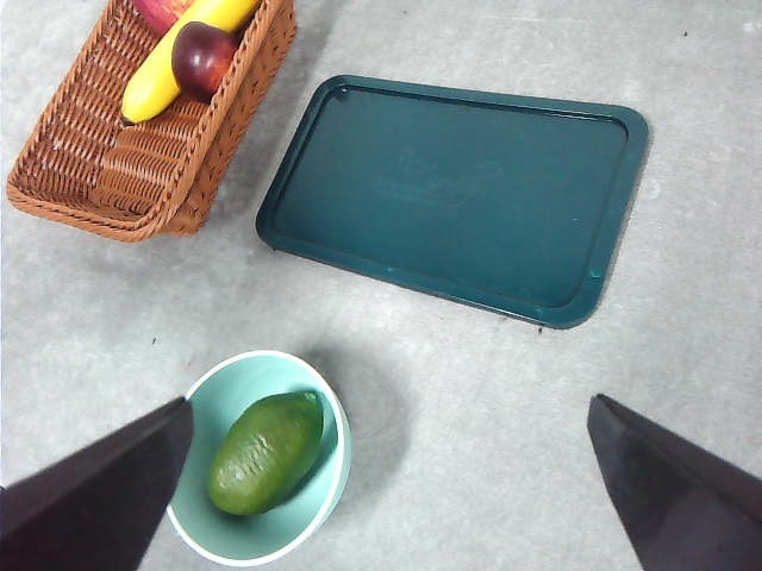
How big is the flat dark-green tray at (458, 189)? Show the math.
Actual span ≈ 27.4 cm
Edge pixels: (293, 135), (624, 228)
Span in pixels = sqrt((624 - 293)^2 + (228 - 135)^2) = 344 px
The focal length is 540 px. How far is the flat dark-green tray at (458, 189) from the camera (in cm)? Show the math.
Distance from the camera = focal length * actual span / span in pixels = 540 * 27.4 / 344 = 43.0 cm
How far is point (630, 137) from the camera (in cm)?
36.3
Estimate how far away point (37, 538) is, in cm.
7.6
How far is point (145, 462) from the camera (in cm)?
10.3
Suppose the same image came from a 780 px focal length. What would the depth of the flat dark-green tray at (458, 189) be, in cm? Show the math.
Distance from the camera = focal length * actual span / span in pixels = 780 * 27.4 / 344 = 62.1 cm
